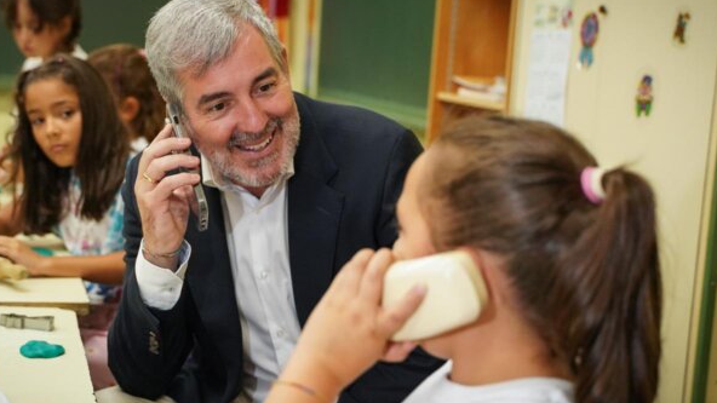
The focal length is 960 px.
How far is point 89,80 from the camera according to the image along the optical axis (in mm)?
2885

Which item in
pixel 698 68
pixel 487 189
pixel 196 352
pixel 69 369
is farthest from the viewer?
pixel 698 68

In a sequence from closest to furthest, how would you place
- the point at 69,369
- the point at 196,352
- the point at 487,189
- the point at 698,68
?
the point at 487,189
the point at 69,369
the point at 196,352
the point at 698,68

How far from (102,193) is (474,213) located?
1957mm

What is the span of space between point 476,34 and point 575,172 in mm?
2896

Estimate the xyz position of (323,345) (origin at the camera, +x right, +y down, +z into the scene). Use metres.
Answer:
(-0.04, 0.16, 1.08)

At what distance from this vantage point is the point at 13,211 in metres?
2.95

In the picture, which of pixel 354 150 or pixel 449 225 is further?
pixel 354 150

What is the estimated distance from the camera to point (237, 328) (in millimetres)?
1990

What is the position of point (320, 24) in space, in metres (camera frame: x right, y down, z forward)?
(-0.24, -1.09, 5.90)

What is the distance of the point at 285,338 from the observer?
6.60 feet

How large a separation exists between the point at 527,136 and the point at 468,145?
71 mm

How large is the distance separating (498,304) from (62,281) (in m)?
1.68

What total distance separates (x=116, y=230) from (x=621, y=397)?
1.96 metres

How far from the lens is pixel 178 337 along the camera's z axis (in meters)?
1.99

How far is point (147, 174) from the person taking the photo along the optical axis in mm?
1851

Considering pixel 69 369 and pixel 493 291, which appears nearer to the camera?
pixel 493 291

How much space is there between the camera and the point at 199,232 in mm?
2008

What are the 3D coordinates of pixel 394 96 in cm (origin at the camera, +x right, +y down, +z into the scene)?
(18, -52, 476)

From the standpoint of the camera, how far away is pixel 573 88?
3041mm

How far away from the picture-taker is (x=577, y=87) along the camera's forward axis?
3.02 meters

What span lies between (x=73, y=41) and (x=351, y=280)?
12.5 feet

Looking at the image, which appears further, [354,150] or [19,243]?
[19,243]
